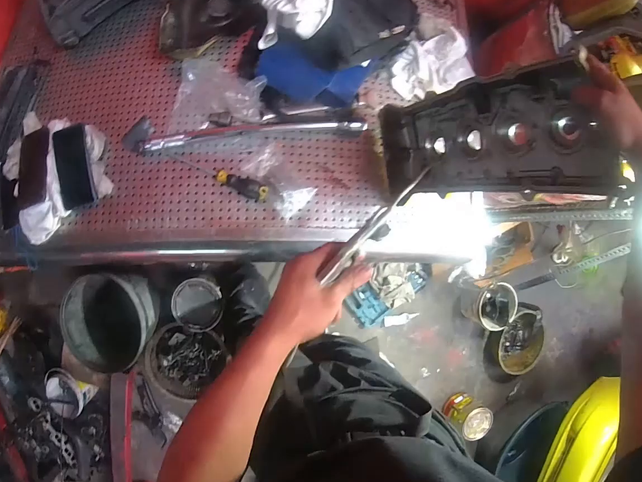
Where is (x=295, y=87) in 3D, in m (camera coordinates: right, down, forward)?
(-0.054, -0.298, 0.623)

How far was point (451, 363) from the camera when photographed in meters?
1.40

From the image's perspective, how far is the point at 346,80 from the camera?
0.61 m

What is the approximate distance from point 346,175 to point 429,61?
311 millimetres

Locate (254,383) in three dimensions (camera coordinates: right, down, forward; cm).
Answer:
(-6.7, 13.8, 31.3)

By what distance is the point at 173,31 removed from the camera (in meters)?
0.56

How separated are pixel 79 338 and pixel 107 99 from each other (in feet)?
2.43

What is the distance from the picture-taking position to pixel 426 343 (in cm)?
136.9

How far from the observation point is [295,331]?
12.97 inches

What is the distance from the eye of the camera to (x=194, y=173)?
0.62 metres

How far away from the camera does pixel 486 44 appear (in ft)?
2.52

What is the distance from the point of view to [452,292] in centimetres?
136.8

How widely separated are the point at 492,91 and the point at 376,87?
1.069 ft

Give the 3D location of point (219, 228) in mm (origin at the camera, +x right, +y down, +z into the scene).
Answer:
(-186, -24, 612)

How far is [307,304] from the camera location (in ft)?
1.09
